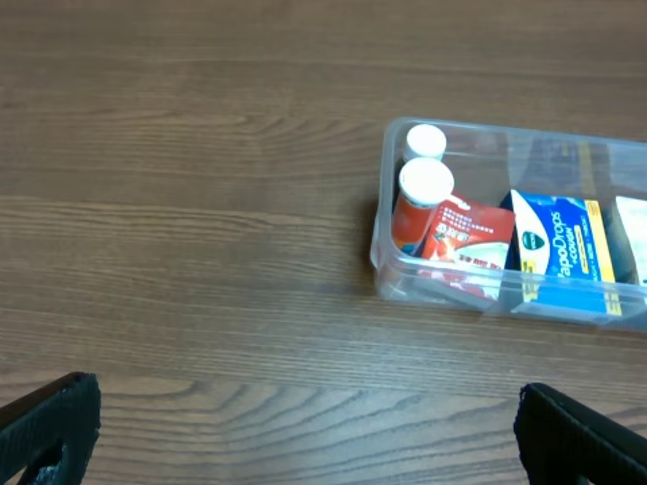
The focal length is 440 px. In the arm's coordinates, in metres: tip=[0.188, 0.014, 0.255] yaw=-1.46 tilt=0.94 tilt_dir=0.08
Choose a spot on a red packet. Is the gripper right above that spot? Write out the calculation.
Red packet: pixel (471, 231)
Spot straight below the gripper: (291, 450)
Offset right in the image: about 0.152 m
Offset up in the image: about 0.172 m
Image right, in the arm's axes = (cos(yaw), sin(yaw)) = (cos(-1.46), sin(-1.46)) = (0.111, -0.994)
Image up, in the arm's axes = (-sin(yaw), cos(yaw)) = (0.994, 0.111)
Move = offset right * image right + offset up * image up = 0.152 * (0.111, -0.994) + 0.172 * (0.994, 0.111) = (0.188, -0.132) m
New position = tip + move = (0.188, 0.014) + (0.188, -0.132) = (0.376, -0.118) m
Length of the move = sqrt(0.188^2 + (-0.132)^2) = 0.230 m
Lined up (within 0.02 m)? 0.230 >= 0.02, so no
